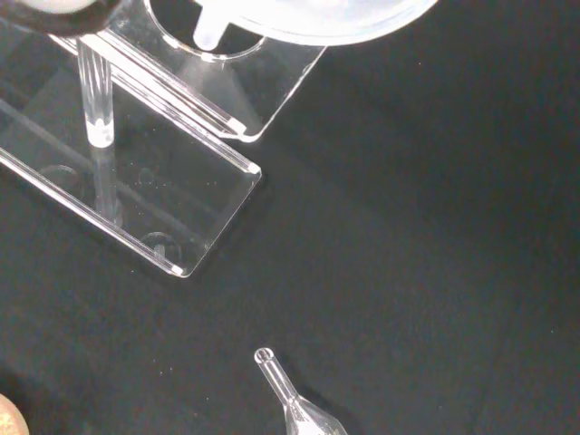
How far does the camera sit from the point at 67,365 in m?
0.325 m.

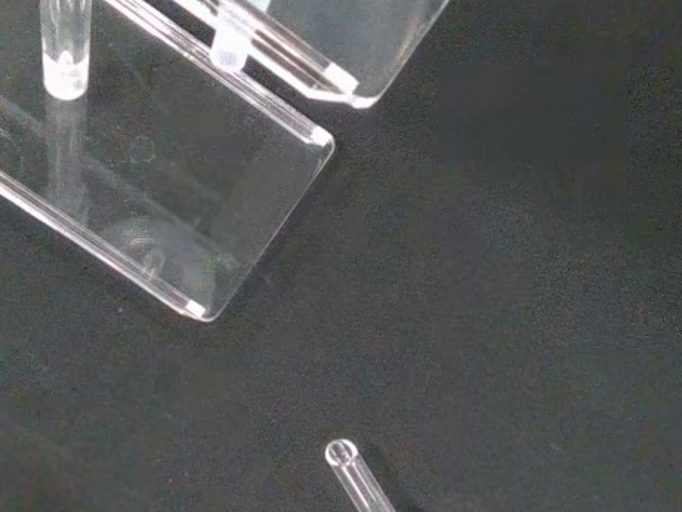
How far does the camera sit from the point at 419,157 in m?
0.392 m.

